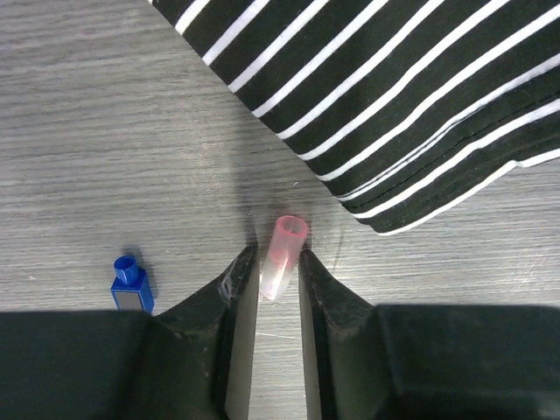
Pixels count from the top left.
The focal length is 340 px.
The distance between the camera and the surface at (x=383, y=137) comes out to 9.6cm.
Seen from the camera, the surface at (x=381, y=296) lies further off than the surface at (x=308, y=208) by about 3.3cm.
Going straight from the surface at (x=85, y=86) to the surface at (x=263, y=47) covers 5.9cm.
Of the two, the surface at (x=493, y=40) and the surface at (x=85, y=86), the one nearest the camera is the surface at (x=493, y=40).
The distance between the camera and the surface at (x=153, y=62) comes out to 10.0cm.
